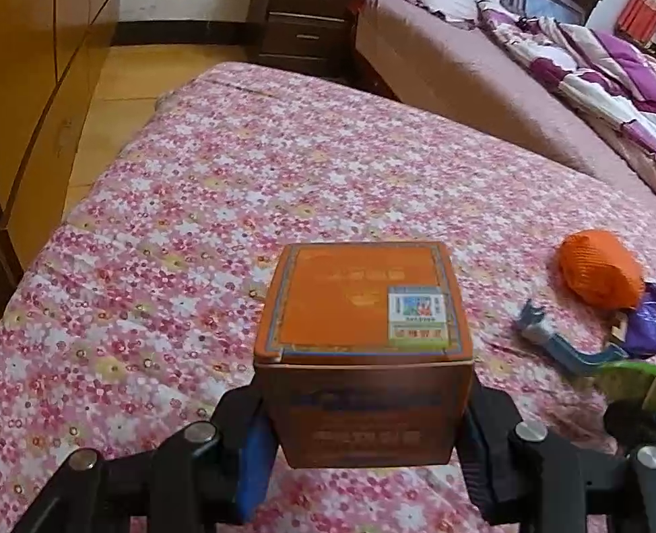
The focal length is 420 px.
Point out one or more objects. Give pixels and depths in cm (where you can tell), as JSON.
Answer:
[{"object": "pink floral bedspread", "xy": [175, 273], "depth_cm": 19.9}, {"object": "orange box", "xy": [364, 300], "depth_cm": 9.2}, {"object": "dark nightstand", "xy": [303, 11], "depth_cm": 147.8}, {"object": "wooden wardrobe", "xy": [13, 4]}]

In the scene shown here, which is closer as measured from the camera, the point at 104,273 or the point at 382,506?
the point at 382,506

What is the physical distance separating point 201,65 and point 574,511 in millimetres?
1871

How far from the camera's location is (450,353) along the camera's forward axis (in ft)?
0.26

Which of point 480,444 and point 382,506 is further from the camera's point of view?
point 382,506

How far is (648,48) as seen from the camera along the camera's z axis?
2.25 metres

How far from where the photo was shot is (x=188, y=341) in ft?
0.58

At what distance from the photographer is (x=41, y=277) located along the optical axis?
0.573 feet

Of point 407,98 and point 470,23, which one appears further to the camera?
point 470,23

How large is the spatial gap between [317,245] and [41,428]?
0.14 m

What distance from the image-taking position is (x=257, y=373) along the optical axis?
8.3cm

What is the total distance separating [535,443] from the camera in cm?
7.0

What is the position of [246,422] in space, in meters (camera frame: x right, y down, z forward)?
(-0.019, 0.035, 0.086)

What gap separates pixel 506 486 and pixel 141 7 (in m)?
2.09

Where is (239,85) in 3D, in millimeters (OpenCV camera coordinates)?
(-84, -162, 347)

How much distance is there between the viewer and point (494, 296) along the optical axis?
24.2 cm

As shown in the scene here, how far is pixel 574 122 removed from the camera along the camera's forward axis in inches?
36.75

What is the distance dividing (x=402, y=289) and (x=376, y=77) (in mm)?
1603
